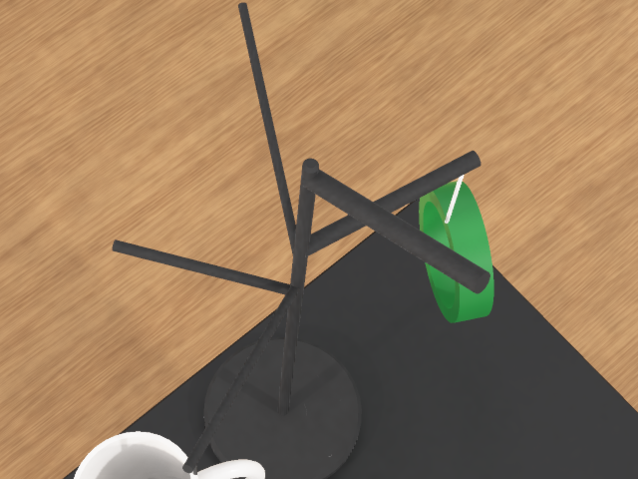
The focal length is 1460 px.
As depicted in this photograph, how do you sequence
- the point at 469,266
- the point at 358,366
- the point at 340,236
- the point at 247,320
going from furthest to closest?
the point at 247,320, the point at 358,366, the point at 340,236, the point at 469,266

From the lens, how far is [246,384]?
3.809 feet

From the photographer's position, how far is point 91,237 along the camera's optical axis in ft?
6.507

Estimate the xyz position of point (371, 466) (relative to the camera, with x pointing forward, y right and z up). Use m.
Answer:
(1.154, 0.041, -0.179)

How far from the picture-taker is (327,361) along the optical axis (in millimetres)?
1173

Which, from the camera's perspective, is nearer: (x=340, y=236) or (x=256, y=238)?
(x=340, y=236)

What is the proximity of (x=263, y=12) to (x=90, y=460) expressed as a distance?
139.3 cm

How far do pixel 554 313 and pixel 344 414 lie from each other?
0.874 meters

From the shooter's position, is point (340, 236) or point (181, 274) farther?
point (181, 274)

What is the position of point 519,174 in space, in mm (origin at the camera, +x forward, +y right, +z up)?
(2061, 283, 92)

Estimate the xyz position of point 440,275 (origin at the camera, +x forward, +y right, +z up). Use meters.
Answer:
(1.050, 0.087, -0.026)

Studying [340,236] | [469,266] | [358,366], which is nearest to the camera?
[469,266]

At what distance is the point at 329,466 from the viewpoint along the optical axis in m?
1.137

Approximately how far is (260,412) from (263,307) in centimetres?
80.5

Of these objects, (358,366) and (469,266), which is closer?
(469,266)

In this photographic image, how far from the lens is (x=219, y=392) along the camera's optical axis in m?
1.157

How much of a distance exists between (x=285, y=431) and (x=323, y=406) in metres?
0.036

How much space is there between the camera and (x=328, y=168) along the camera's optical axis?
2048mm

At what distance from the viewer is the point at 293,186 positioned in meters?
2.033

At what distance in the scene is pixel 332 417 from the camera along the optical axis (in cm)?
115.4

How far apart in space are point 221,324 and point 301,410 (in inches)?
31.32

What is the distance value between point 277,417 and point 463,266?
18.02 inches

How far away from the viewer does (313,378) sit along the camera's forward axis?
116.6cm
